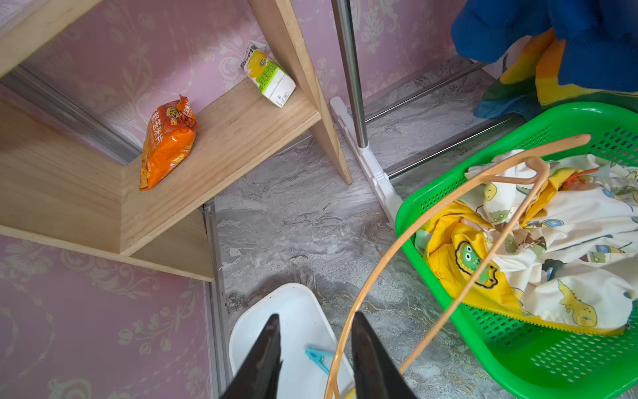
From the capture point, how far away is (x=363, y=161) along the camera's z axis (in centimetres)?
49.3

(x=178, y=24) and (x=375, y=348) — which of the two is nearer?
(x=375, y=348)

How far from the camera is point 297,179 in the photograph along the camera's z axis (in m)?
0.57

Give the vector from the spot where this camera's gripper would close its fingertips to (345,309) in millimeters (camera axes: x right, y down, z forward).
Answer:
(51, 140, 306)

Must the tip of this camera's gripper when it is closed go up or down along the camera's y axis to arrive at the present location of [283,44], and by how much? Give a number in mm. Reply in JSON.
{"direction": "up", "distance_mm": 235}

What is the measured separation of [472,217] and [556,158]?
0.21 m

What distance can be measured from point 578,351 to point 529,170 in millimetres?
210

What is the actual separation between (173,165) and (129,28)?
225 millimetres

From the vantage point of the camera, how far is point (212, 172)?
1.174 feet

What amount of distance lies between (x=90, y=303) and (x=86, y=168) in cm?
20.7

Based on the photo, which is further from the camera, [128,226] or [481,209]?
[128,226]

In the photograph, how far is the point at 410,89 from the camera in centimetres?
59.3

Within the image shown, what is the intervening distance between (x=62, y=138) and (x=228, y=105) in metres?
0.27

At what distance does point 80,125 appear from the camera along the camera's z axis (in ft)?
1.33

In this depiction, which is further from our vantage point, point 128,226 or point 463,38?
point 128,226

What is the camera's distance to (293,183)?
56.5 centimetres

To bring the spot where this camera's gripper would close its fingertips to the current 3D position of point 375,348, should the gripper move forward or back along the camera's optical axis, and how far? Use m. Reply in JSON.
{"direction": "back", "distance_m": 0.024}

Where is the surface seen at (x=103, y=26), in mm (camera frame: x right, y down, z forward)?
(-344, -256, 360)

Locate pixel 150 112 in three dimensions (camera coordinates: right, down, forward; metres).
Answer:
(-0.352, -0.167, 0.475)

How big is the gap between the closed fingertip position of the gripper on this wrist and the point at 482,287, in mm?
307

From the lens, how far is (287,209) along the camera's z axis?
1.758 feet

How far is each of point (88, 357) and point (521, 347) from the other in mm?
589

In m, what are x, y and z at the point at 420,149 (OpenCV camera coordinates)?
(0.234, -0.099, 0.504)

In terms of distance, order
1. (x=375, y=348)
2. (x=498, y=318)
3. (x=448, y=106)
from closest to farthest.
(x=375, y=348) < (x=498, y=318) < (x=448, y=106)

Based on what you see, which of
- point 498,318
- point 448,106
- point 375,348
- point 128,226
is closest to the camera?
point 375,348

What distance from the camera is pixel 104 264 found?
36.7 centimetres

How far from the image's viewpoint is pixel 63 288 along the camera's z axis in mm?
304
